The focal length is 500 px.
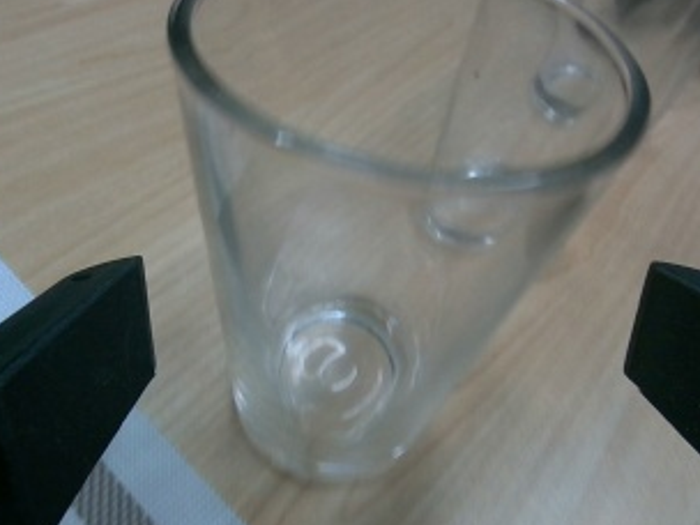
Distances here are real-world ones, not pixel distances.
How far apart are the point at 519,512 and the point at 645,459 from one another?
0.149 ft

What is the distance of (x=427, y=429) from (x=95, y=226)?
133mm

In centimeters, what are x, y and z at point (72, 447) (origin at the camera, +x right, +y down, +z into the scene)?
(-3.7, 2.5, 6.6)

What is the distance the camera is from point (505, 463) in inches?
5.63

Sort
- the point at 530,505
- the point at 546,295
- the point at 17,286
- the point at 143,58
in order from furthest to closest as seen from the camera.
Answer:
the point at 143,58 → the point at 546,295 → the point at 17,286 → the point at 530,505

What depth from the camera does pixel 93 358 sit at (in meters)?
0.07

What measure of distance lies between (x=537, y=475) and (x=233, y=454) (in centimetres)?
8.6

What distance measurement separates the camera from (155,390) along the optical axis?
14.4 cm

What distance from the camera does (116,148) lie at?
0.20 metres

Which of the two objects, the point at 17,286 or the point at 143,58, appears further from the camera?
the point at 143,58

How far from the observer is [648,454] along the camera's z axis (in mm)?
150

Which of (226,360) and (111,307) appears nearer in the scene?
(111,307)

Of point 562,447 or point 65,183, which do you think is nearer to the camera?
point 562,447

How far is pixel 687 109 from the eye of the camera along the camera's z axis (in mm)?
277

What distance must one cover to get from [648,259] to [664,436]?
0.250 ft

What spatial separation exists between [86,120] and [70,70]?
0.04m

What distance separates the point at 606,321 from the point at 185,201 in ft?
0.53

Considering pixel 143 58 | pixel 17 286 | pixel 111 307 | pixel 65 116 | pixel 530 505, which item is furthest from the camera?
pixel 143 58

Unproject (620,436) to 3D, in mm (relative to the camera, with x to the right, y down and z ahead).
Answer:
(83, 53, 153)

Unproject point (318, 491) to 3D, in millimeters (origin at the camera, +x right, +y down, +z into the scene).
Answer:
(-8, 61, 133)

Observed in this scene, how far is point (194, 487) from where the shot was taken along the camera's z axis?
5.08 inches

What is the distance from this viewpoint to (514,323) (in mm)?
174

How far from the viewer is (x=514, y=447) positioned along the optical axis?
147mm
